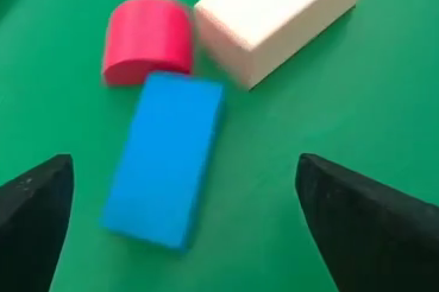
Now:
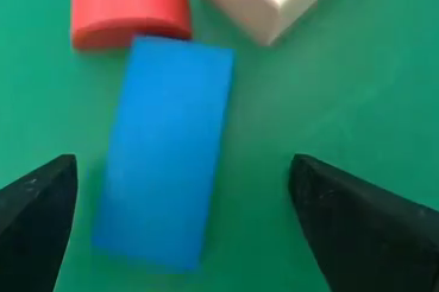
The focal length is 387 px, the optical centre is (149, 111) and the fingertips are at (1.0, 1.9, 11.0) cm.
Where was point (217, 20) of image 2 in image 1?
[213, 68]
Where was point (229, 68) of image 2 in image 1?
[218, 97]
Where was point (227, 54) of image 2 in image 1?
[218, 86]
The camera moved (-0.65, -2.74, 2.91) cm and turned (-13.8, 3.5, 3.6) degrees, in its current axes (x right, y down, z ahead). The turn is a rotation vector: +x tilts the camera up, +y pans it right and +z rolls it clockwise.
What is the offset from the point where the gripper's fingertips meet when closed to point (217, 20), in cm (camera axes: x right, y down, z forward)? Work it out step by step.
Same point in image 1: (213, 68)
Lens distortion: small
Without the rotation = (213, 68) rotated by (13.8, -3.5, -3.6) degrees = (186, -34)
Disparity in y = -34 - 20 = -54 px
Pixels from centre = -34 - 111 = -145 px
Depth = (focal length * move down - pixels from centre * move ahead) / disparity = (387 * (-2.74) - (-145) * 2.91) / (-54) = (-1060.38 - (-421.95)) / (-54) = -638.43 / (-54) = 11.8 cm
Right of the camera = (x - centre x) * depth / focal length = (217 - 149) * 11.8 / 387 = 2.1 cm
Down from the camera = (y - centre y) * depth / focal length = (20 - 111) * 11.8 / 387 = -2.8 cm
From the fingertips = (right, down, depth) - fingertips = (2.1, -2.8, 11.8) - (1.0, 1.9, 11.0) = (1.1, -4.7, 0.8) cm
Between the fingers? no
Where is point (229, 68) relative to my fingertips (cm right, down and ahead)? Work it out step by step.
Same point in image 1: (218, 97)
Lens distortion: small
Without the rotation = (218, 97) rotated by (13.8, -3.5, -3.6) degrees = (192, -2)
Disparity in y = -2 - 68 = -70 px
Pixels from centre = -2 - 111 = -113 px
Depth = (focal length * move down - pixels from centre * move ahead) / disparity = (387 * (-2.74) - (-113) * 2.91) / (-70) = (-1060.38 - (-328.83)) / (-70) = -731.55 / (-70) = 10.5 cm
Right of the camera = (x - centre x) * depth / focal length = (229 - 149) * 10.5 / 387 = 2.2 cm
Down from the camera = (y - centre y) * depth / focal length = (68 - 111) * 10.5 / 387 = -1.2 cm
From the fingertips = (right, down, depth) - fingertips = (2.2, -1.2, 10.5) - (1.0, 1.9, 11.0) = (1.2, -3.1, -0.5) cm
Between the fingers? no
